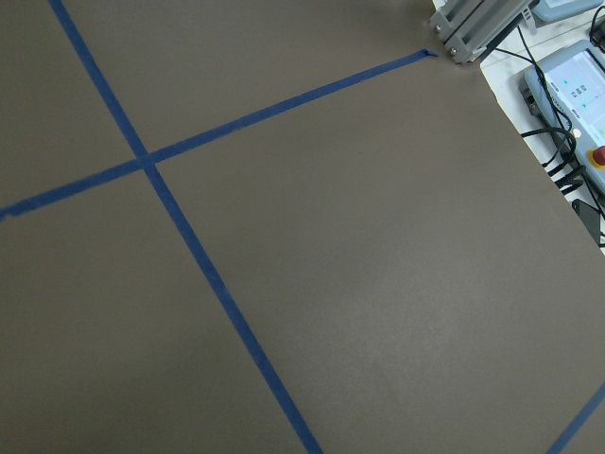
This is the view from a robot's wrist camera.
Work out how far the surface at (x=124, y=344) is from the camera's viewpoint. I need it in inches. 11.9 in
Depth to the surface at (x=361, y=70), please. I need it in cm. 46.4 cm
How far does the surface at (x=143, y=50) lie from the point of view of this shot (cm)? 38.3 cm
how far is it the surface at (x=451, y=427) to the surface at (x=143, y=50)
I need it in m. 0.418 m
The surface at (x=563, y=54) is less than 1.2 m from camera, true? yes
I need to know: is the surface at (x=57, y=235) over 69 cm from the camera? no
